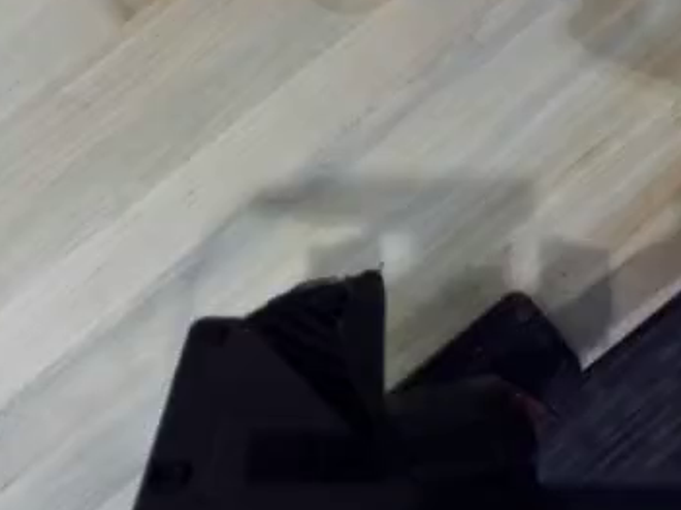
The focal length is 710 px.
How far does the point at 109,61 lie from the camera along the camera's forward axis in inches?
17.73

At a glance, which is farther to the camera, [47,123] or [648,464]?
[648,464]

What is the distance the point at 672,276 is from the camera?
17.82 inches

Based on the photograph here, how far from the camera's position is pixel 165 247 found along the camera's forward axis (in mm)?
456

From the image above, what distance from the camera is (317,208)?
45.3 centimetres

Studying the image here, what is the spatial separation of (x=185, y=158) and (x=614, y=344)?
30.3 cm

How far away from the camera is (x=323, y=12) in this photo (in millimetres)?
447

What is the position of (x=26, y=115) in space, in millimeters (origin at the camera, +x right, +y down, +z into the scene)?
(-195, -87, 453)

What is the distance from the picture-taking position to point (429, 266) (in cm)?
45.4

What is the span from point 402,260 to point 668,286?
176 mm

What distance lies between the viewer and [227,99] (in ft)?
1.478

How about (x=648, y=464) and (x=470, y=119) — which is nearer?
(x=470, y=119)

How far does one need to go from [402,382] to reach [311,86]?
19.9cm

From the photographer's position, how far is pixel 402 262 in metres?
0.454

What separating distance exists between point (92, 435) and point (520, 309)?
28.4 centimetres

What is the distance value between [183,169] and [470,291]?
199mm

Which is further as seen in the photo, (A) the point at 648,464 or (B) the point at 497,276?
(A) the point at 648,464

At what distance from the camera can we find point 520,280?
45.4 centimetres

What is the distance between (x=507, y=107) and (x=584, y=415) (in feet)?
3.197

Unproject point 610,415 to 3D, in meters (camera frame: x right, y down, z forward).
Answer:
(0.496, 0.295, 1.275)

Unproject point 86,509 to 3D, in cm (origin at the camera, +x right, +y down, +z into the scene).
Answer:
(-16.1, 16.1, 46.5)
